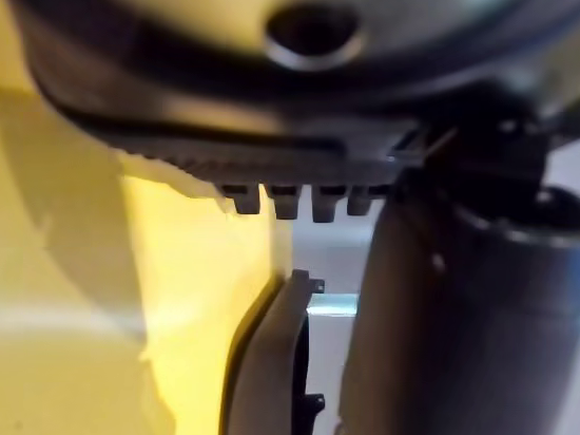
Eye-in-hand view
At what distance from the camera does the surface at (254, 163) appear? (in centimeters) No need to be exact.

7 centimeters

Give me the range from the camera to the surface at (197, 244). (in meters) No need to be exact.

0.14 meters

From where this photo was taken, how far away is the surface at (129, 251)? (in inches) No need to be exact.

4 inches

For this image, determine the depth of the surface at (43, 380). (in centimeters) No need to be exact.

7 centimeters

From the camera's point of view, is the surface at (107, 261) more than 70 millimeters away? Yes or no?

Yes

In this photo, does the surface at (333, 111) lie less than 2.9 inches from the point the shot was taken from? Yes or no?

Yes

